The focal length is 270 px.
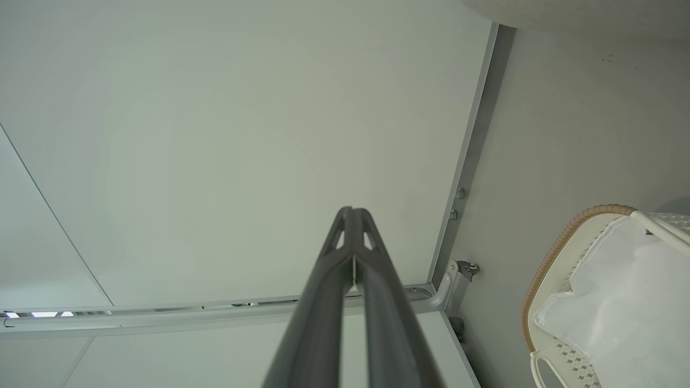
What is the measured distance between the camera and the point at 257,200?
2.675ft

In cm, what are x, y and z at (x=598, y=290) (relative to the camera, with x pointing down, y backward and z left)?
(12.4, -40.9, -40.7)

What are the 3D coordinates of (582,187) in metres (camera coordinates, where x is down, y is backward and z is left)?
(-0.053, -0.508, -0.470)

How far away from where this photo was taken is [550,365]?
0.421 m

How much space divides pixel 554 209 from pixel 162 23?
96.0 cm

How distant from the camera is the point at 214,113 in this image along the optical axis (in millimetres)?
667

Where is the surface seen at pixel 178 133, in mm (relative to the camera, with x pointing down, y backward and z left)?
(-209, -677, 441)

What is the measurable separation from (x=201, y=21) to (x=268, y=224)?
0.557 metres

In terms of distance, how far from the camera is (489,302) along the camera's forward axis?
82.3cm

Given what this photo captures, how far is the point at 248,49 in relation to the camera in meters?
0.603

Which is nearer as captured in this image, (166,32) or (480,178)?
(166,32)

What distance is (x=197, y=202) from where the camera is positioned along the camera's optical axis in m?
0.792

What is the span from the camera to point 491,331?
2.681ft

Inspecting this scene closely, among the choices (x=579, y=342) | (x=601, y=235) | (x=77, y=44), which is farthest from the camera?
(x=77, y=44)

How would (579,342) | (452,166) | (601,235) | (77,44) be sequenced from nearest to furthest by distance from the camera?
(601,235) < (579,342) < (77,44) < (452,166)

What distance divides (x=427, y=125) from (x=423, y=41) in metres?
0.204

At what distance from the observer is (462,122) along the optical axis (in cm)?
74.0

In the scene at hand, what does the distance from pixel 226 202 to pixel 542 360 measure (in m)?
0.852

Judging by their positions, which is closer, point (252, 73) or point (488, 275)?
point (252, 73)

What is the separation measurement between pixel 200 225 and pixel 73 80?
1.544ft

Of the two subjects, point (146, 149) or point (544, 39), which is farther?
point (146, 149)

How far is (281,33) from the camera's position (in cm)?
59.3

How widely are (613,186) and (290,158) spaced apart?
71.7 cm
